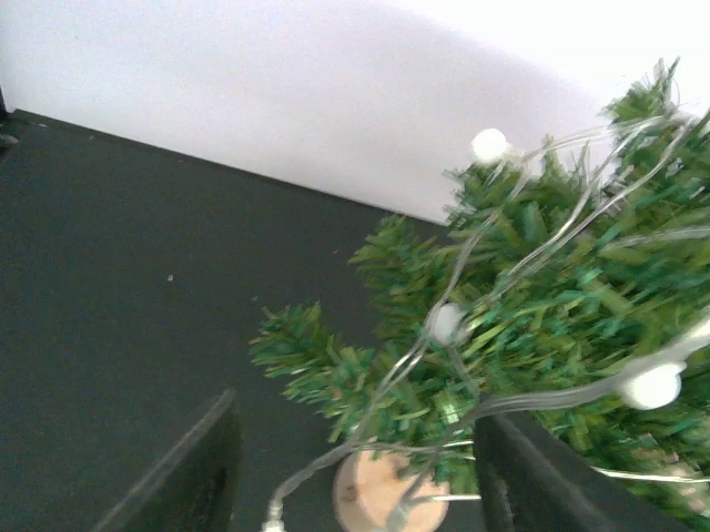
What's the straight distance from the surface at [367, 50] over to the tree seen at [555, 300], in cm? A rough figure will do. approx. 45 cm
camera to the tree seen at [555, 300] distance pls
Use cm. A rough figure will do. approx. 12 cm
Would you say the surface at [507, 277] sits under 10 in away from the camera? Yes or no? yes
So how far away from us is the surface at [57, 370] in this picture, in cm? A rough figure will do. approx. 35 cm
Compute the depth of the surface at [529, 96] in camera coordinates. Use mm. approx. 535 mm
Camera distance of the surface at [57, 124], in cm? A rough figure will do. approx. 51 cm
